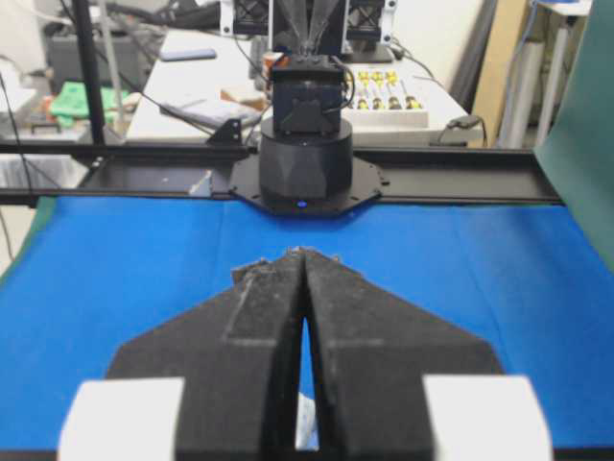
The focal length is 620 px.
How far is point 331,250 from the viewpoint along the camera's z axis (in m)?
0.515

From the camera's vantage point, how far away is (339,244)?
20.58 inches

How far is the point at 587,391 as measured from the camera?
1.262 feet
